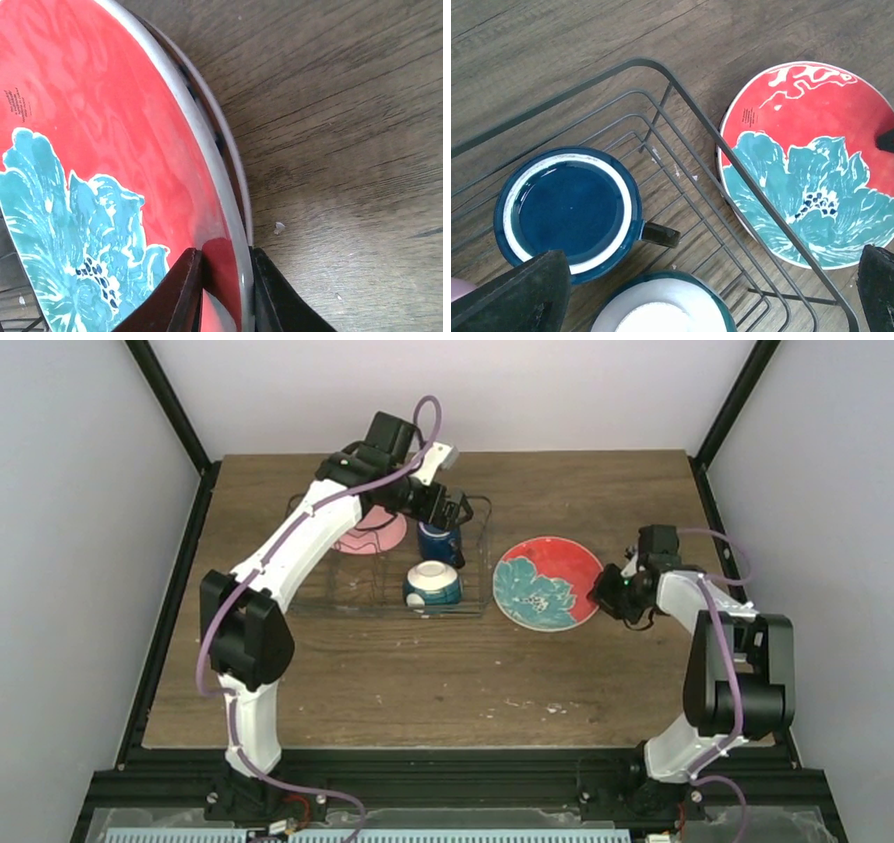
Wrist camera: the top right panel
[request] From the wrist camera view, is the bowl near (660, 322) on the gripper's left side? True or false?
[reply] True.
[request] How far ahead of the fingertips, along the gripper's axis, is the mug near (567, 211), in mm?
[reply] 81 millimeters.
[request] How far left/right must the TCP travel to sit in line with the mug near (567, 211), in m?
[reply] Left by 0.09 meters.
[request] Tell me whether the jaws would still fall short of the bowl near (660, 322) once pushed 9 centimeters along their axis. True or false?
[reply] False.
